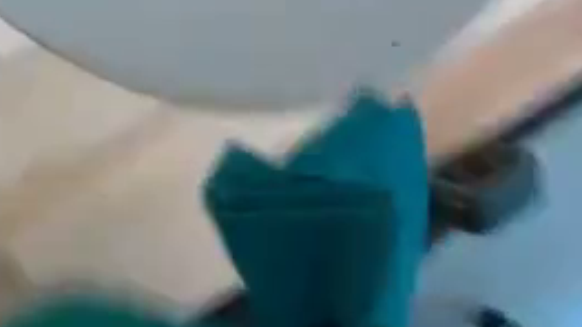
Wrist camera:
(1) Which is nearer to us in this shot, pixel [452, 96] or pixel [36, 109]? Tell me briefly.
Solution: Pixel [36, 109], by the look of it.
(2) quick q: pixel [127, 78] farther from cam than pixel [456, 151]? Reply YES or NO.
Solution: NO.
(3) Can you tell how far pixel [25, 270] is from the camera (mm)? Tell me briefly.
Solution: Approximately 309 millimeters.
(4) Now find how far pixel [456, 151] is from pixel [127, 78]. I need it in mm. Tell me briefly.
Solution: roughly 189 millimeters
(5) Along the viewing direction, how far away is pixel [189, 100] (mm)? Answer in a sentence.
Solution: The depth is 334 millimeters.
